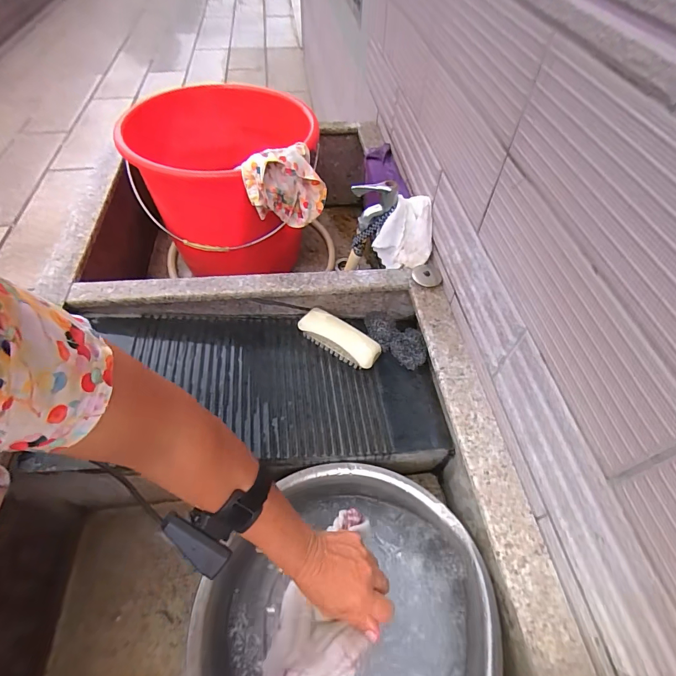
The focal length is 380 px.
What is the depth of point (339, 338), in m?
0.58
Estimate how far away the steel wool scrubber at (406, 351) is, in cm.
62.2
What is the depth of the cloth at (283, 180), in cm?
62.2
